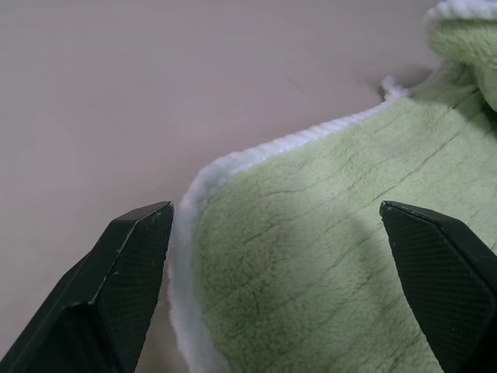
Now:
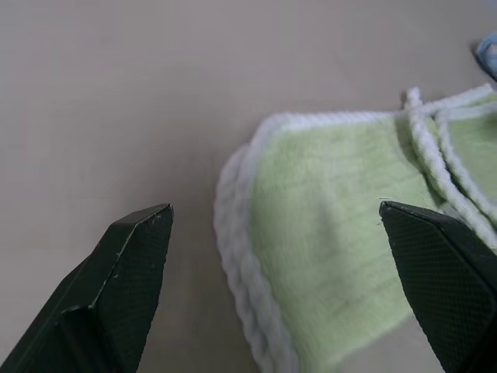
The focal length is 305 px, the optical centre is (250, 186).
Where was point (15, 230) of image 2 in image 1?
out of view
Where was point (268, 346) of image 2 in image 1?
out of view
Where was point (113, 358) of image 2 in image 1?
on the gripper
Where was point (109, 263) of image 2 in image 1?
on the gripper
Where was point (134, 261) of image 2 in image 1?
on the gripper
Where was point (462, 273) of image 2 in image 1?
on the gripper
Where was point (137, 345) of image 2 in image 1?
on the gripper
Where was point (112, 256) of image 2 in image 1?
on the gripper
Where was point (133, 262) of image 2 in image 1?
on the gripper
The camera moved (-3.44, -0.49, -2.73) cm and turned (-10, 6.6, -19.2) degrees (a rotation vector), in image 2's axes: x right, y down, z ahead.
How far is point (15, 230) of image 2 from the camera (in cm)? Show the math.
Same point in image 1: out of view, so can't triangulate
Depth by eye ≈ 10.9 cm
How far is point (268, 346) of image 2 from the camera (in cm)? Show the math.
Same point in image 1: out of view, so can't triangulate
Depth by eye ≈ 11.9 cm
